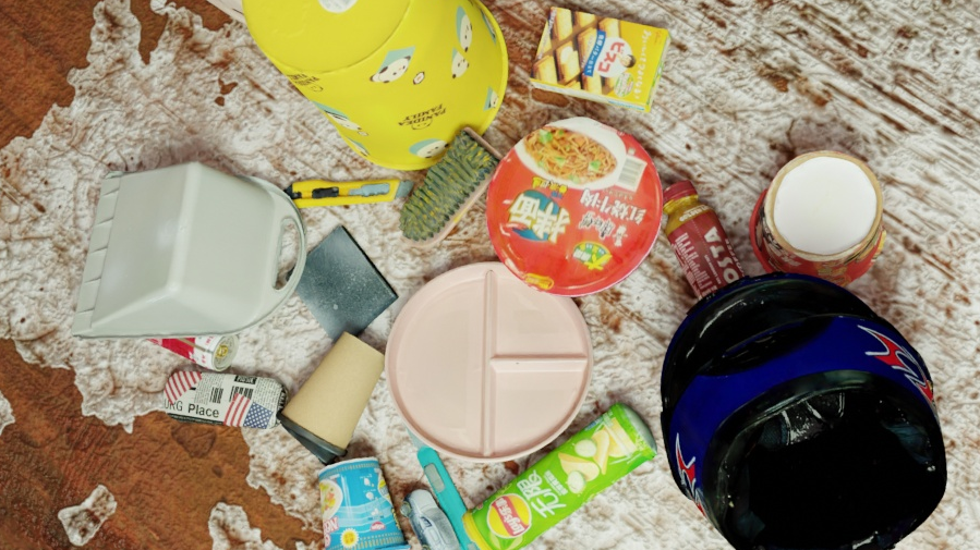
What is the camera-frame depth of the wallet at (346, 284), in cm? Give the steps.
Edge pixels: (309, 250), (368, 325)
Physical size across the view: about 11.3 cm
Apparent size = sqrt((368 - 309)^2 + (325 - 250)^2) = 95 px
Focal length: about 1000 px
Distance from the camera = focal length * physical size / apparent size = 1000 * 11.3 / 95 = 118.9 cm
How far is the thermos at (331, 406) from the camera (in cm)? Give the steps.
Edge pixels: (377, 350), (302, 444)
Physical size across the view: about 13.8 cm
Apparent size = sqrt((377 - 302)^2 + (444 - 350)^2) = 120 px
Distance from the camera = focal length * physical size / apparent size = 1000 * 13.8 / 120 = 115.0 cm
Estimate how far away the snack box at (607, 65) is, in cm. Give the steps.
Edge pixels: (538, 45), (660, 71)
Physical size across the view: about 13.9 cm
Apparent size = sqrt((660 - 538)^2 + (71 - 45)^2) = 125 px
Distance from the camera = focal length * physical size / apparent size = 1000 * 13.9 / 125 = 111.2 cm
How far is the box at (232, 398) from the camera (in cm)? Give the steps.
Edge pixels: (163, 391), (285, 403)
Physical size across the view: about 14.8 cm
Apparent size = sqrt((285 - 163)^2 + (403 - 391)^2) = 123 px
Distance from the camera = focal length * physical size / apparent size = 1000 * 14.8 / 123 = 120.3 cm
